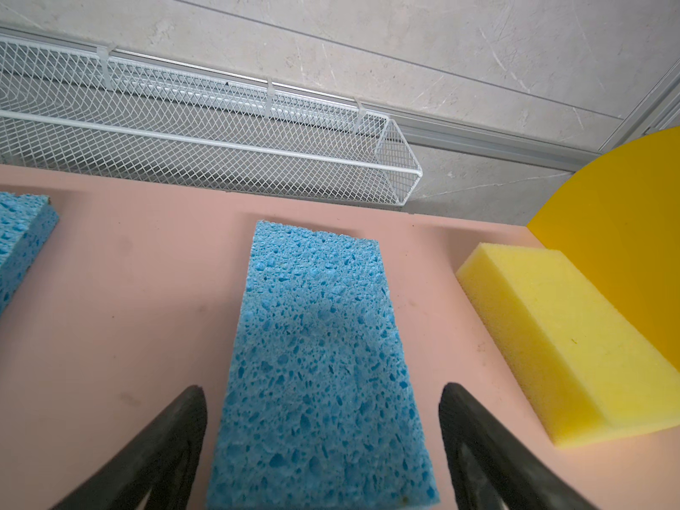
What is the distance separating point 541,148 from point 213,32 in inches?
18.72

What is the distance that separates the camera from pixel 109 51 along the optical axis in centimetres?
24.0

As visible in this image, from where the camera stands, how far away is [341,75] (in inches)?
12.87

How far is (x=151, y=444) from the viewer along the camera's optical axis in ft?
0.224

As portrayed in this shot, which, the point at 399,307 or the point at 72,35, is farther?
the point at 72,35

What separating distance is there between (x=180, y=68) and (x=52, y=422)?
11.51 inches

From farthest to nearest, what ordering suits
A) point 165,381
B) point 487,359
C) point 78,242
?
point 487,359, point 78,242, point 165,381

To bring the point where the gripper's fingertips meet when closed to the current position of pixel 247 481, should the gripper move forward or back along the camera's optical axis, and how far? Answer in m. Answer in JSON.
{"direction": "back", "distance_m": 0.018}

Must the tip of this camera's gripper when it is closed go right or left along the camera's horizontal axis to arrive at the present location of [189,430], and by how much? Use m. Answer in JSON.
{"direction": "left", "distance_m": 0.039}

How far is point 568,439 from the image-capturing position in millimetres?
139

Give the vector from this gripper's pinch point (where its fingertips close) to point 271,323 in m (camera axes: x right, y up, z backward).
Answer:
(-0.020, 0.022, -0.015)

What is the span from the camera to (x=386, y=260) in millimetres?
193

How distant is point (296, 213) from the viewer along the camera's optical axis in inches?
7.79

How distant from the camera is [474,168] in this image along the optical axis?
0.472 m

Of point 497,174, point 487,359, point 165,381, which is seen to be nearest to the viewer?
point 165,381

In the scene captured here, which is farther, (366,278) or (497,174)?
(497,174)

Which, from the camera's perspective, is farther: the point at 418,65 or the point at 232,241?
the point at 418,65

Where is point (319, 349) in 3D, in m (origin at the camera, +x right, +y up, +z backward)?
(-0.008, -0.033, -0.109)

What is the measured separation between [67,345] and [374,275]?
13.1 cm

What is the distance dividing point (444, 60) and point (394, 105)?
0.072 m

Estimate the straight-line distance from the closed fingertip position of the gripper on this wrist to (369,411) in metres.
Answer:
0.017

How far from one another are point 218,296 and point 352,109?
26.7cm

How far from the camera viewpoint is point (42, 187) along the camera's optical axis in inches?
5.83

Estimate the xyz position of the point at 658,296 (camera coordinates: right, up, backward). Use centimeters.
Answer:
(20.7, -2.5, -20.0)

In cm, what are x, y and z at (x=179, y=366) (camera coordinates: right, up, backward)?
(-6.5, -4.2, -11.3)

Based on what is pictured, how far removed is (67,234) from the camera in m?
0.135

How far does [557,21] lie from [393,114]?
0.713 feet
